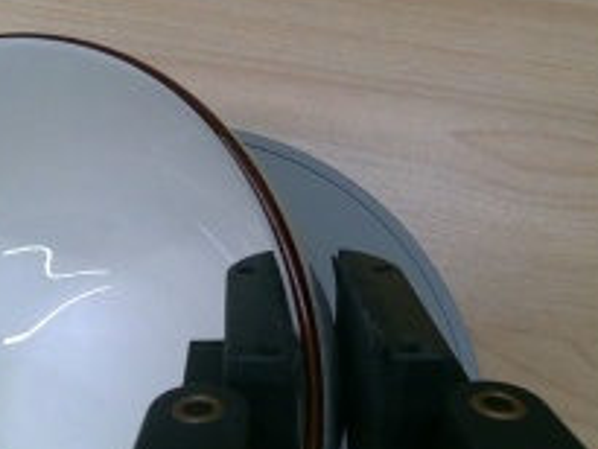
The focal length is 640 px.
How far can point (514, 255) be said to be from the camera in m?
0.177

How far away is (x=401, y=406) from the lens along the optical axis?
0.238 ft

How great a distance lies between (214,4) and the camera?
19.3 centimetres

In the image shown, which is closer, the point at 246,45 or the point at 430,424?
the point at 430,424

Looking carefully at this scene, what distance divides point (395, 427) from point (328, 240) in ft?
0.328

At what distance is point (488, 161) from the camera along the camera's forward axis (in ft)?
0.607

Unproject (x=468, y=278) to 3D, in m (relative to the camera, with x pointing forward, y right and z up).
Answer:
(0.175, 0.045, -0.015)

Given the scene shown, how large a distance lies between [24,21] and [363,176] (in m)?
0.111

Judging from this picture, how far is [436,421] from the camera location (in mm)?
72

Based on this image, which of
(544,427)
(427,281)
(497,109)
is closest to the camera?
(544,427)

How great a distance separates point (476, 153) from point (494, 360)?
0.058 metres

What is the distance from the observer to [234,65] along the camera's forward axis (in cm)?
18.8

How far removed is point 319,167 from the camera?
17.6 centimetres

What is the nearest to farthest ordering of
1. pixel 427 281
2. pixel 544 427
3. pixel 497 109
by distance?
pixel 544 427
pixel 427 281
pixel 497 109

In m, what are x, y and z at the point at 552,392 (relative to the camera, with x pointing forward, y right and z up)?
(0.168, 0.066, -0.044)

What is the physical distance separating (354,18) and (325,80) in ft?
0.074

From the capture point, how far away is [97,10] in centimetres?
19.1

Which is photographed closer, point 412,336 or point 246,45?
point 412,336

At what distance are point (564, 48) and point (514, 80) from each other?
1.9 cm

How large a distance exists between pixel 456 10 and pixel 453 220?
67 mm

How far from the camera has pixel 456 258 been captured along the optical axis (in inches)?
6.94

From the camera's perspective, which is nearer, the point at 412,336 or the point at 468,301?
the point at 412,336

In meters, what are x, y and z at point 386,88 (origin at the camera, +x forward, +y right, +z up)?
(0.190, 0.025, 0.039)
